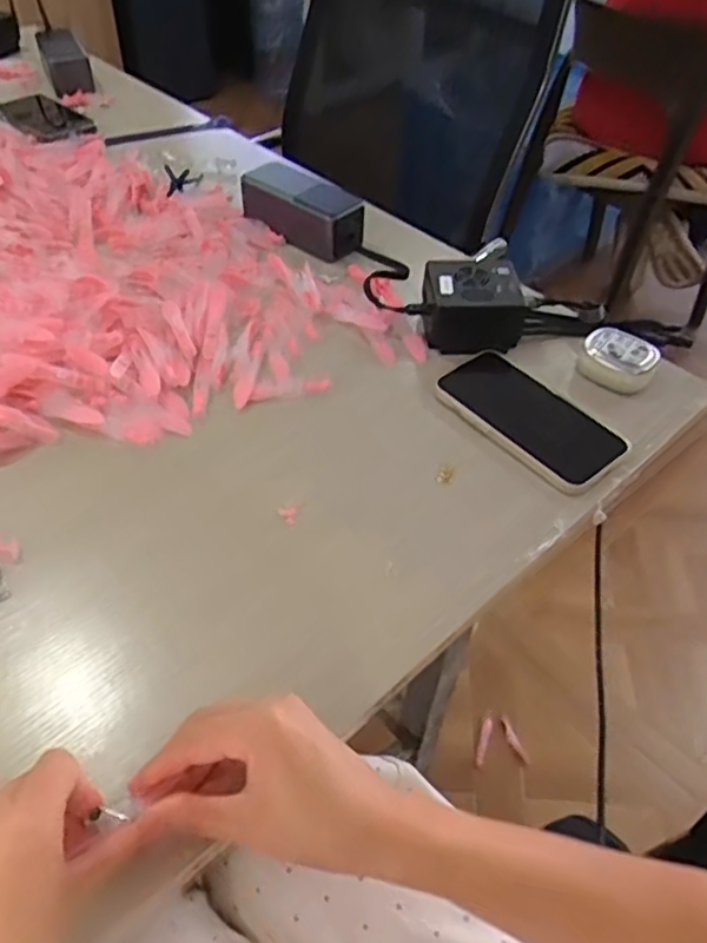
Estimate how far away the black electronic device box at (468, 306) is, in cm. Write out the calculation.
Edges: (422, 306), (525, 306)
Actual span: about 8.8 cm
Span in pixels = 525 - 422 = 103 px
Focal length: about 720 px
Distance = focal length * actual span / span in pixels = 720 * 8.8 / 103 = 61.5 cm
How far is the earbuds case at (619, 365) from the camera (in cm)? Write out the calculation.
Edges: (582, 345), (653, 376)
Actual span: about 6.4 cm
Span in pixels = sqrt((653 - 582)^2 + (376 - 345)^2) = 77 px
Distance = focal length * actual span / span in pixels = 720 * 6.4 / 77 = 59.8 cm
